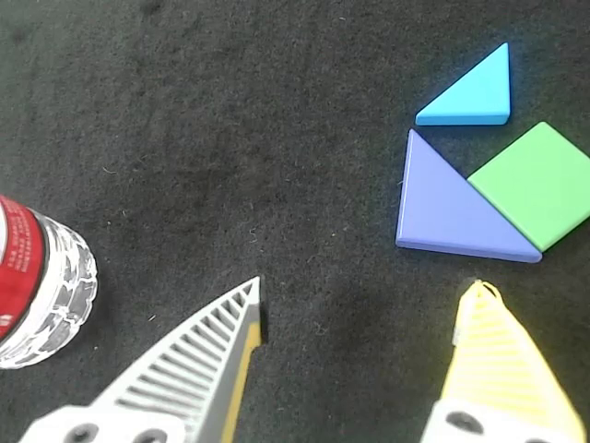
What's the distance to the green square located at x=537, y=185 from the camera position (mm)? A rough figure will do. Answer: 143
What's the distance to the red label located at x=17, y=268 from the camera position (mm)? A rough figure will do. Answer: 133
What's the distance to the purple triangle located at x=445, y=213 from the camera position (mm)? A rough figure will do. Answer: 147
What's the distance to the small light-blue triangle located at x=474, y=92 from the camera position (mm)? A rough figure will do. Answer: 162
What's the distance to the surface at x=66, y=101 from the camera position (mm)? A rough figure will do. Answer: 218
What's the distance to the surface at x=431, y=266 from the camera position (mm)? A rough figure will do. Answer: 152
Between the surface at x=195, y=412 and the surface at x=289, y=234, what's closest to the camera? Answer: surface at x=195, y=412
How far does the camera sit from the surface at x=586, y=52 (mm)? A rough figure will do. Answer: 167
